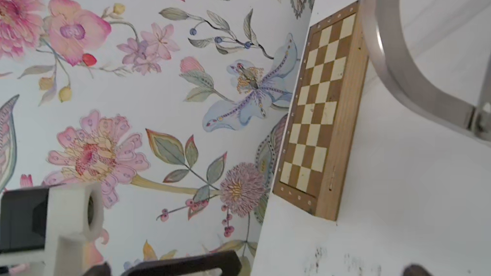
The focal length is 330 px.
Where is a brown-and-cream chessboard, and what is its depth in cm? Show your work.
Position in the image: (327, 97)
Endpoints: (303, 209), (343, 8)
Size in pixels = √((343 − 303)² + (209 − 8)²) = 205 px
Real size ≈ 23.6 cm
Depth = focal length × real size ÷ size in pixels = 330 × 23.6 ÷ 205 = 38.0 cm
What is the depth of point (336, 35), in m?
0.41
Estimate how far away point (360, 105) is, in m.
0.37
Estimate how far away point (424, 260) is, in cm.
24.6
